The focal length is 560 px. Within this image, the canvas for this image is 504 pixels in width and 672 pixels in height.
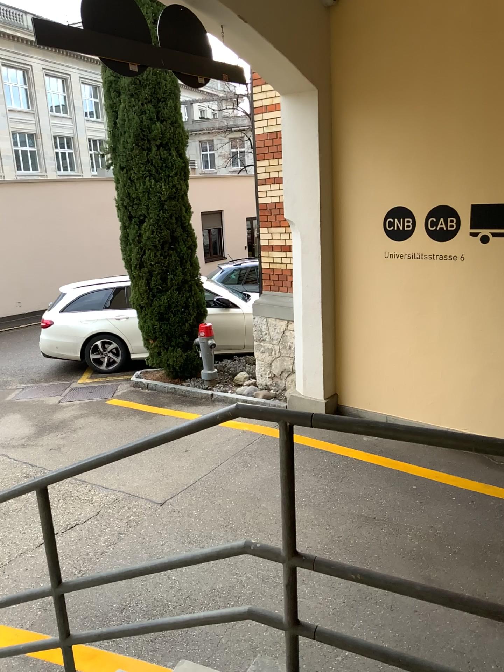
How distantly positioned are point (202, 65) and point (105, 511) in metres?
3.61

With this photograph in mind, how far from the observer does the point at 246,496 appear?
454 cm

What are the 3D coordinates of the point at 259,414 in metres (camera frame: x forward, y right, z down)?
(1.58, 0.03, 0.25)

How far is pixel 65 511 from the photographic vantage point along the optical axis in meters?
4.58

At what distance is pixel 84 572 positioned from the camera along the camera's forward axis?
384 centimetres

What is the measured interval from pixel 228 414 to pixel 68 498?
368 centimetres

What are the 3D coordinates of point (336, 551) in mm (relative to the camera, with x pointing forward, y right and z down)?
(3852, 589, 1540)

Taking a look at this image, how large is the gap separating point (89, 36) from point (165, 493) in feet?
11.4

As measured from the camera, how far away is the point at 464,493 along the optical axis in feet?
14.6

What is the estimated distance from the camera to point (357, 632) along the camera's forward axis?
3086 millimetres

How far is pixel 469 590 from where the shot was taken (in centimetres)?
354

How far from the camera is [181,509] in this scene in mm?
4449

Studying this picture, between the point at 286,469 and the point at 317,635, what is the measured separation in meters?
0.50

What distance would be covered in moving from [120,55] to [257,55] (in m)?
1.42

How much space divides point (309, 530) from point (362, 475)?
0.96 metres

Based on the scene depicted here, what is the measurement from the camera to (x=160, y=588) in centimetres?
356

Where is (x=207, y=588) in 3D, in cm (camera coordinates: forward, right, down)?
(347, -27, 162)

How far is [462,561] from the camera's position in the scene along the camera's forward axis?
369cm
